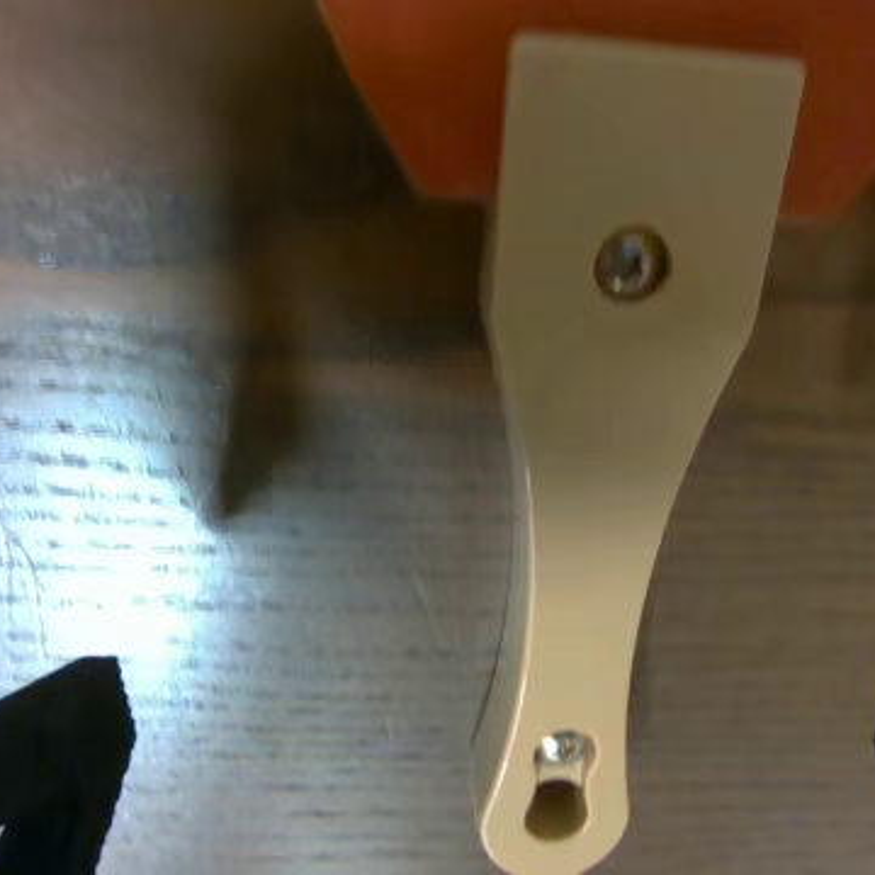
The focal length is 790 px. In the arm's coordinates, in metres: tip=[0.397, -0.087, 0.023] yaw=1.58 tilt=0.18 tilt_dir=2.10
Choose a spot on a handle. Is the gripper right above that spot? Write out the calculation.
Handle: at (506, 778)
Spot straight below the gripper: (464, 581)
Gap right in the image ≈ 0.005 m
Gap up in the image ≈ -0.028 m
Image right, in the arm's axes = (cos(yaw), sin(yaw)) = (cos(1.58), sin(1.58)) = (-0.009, 1.000)
Image up, in the arm's axes = (-sin(yaw), cos(yaw)) = (-1.000, -0.009)
Move = gap right * image right + gap up * image up = 0.005 * (-0.009, 1.000) + (-0.028) * (-1.000, -0.009) = (0.028, 0.005) m
Goal = tip + move = (0.397, -0.087) + (0.028, 0.005) = (0.425, -0.082) m
Distance to move = sqrt(0.028^2 + 0.005^2) = 0.028 m
Lined up (within 0.02 m)? 0.028 >= 0.02, so no
